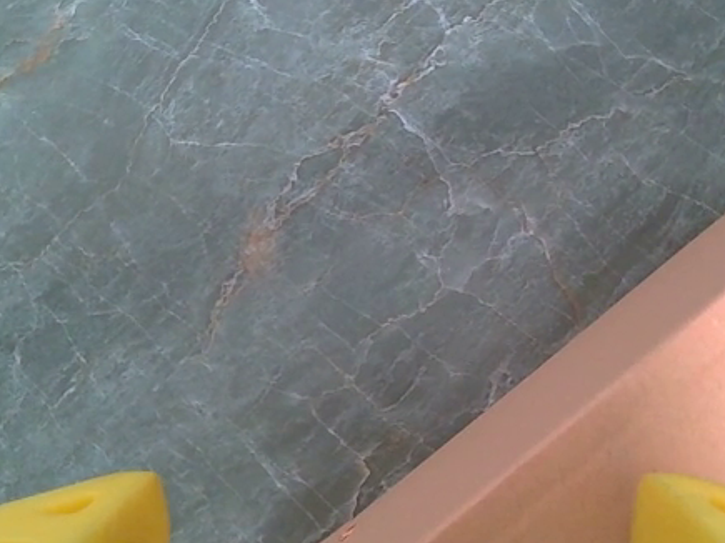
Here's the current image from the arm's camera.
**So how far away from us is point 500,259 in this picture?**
around 20.2cm

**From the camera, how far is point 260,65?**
around 21.6cm

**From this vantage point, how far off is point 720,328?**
around 9.6cm

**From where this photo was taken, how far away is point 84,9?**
around 22.2cm

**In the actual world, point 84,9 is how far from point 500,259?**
around 16.2cm

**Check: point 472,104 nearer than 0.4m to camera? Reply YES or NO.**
YES

